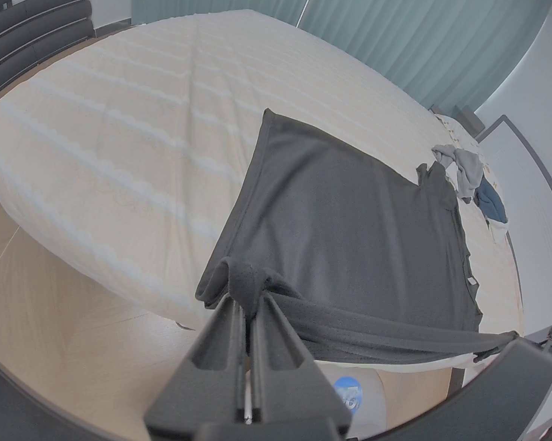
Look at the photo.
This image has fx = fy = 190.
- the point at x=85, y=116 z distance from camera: 6.5 in
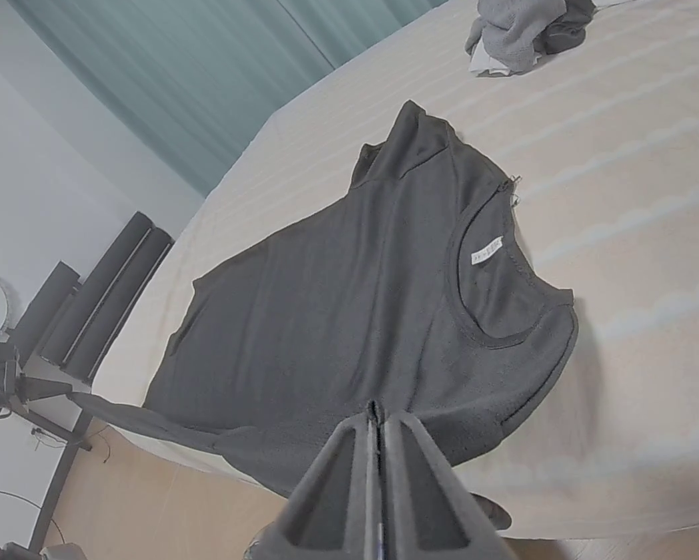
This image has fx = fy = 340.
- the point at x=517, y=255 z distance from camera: 9.5 in
